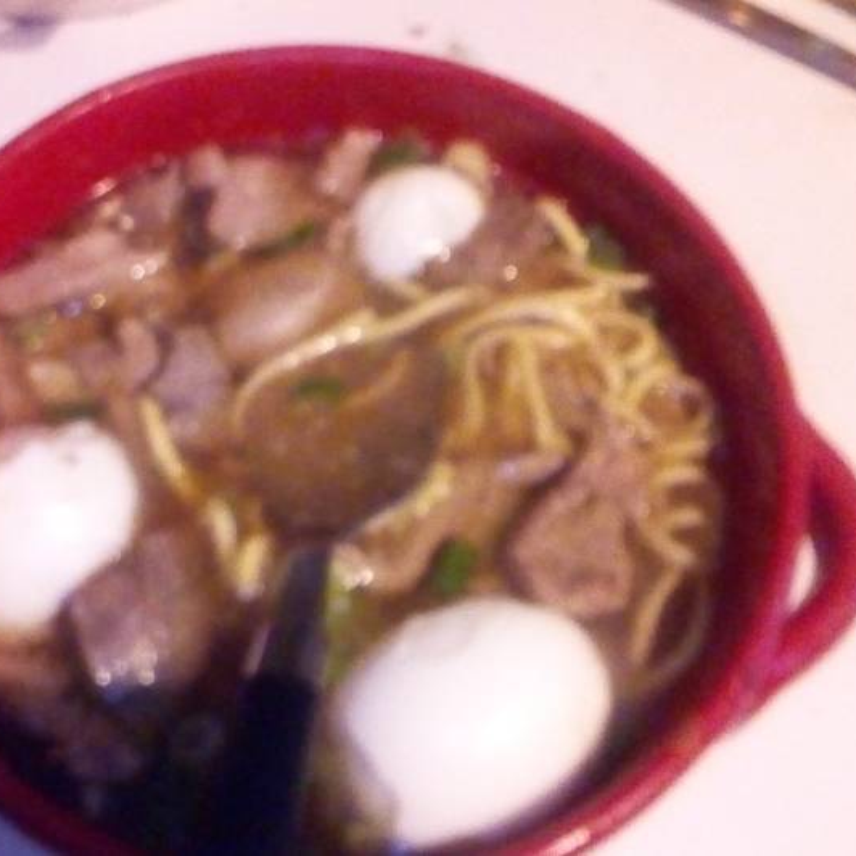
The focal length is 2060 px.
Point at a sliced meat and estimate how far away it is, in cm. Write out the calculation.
Location: (441, 520)
Edges: (353, 572), (559, 456)
Span in pixels = √((559 - 353)² + (572 - 456)²) = 236 px
Physical span ≈ 4.7 cm
Depth = focal length × physical span / span in pixels = 2060 × 4.7 / 236 = 41.0 cm
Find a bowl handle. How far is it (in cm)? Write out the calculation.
Location: (834, 567)
Edges: (760, 705), (843, 460)
Span in pixels = √((843 - 760)² + (705 - 460)²) = 259 px
Physical span ≈ 4.6 cm
Depth = focal length × physical span / span in pixels = 2060 × 4.6 / 259 = 36.6 cm
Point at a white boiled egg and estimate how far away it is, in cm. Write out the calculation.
Location: (473, 716)
Edges: (361, 774), (599, 652)
Span in pixels = √((599 - 361)² + (774 - 652)²) = 267 px
Physical span ≈ 4.8 cm
Depth = focal length × physical span / span in pixels = 2060 × 4.8 / 267 = 37.0 cm
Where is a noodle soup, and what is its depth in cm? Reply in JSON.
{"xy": [295, 438], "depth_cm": 41.6}
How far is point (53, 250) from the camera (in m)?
0.433
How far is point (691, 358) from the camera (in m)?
0.423
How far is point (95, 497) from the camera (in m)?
0.395
